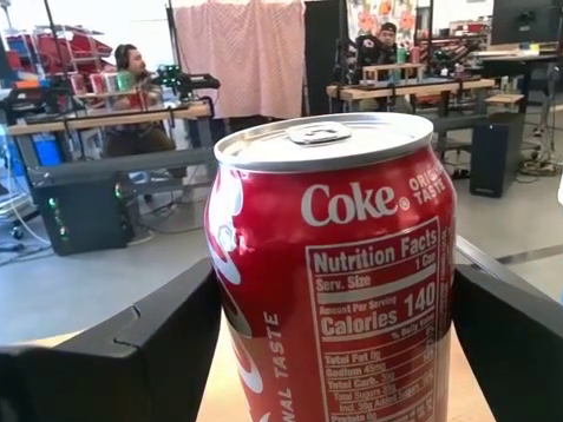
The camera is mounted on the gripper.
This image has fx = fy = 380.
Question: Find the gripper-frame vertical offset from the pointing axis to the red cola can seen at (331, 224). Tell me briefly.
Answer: 1.1 in up in the tool frame.

